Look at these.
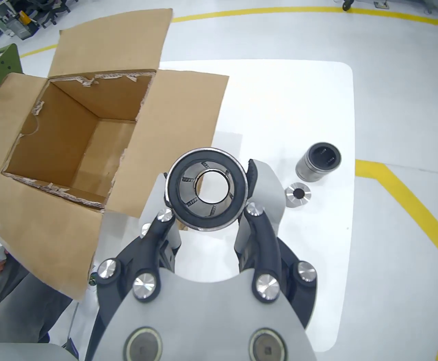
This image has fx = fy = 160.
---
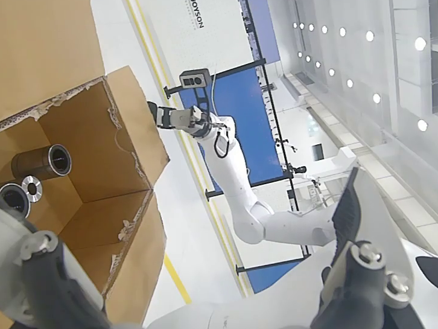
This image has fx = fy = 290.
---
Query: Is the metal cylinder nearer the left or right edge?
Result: left
